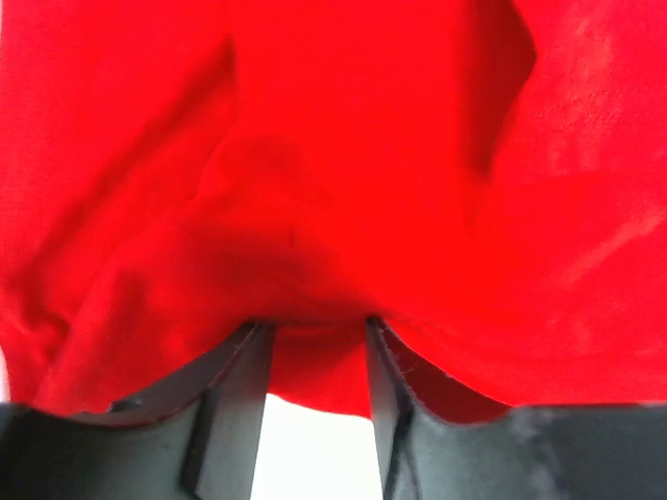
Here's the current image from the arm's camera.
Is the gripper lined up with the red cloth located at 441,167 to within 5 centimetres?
No.
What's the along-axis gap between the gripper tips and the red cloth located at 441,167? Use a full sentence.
The gripper's remaining advance to be level with the red cloth located at 441,167 is 17 millimetres.
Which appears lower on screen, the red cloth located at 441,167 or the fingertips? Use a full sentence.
The fingertips are lower in the picture.
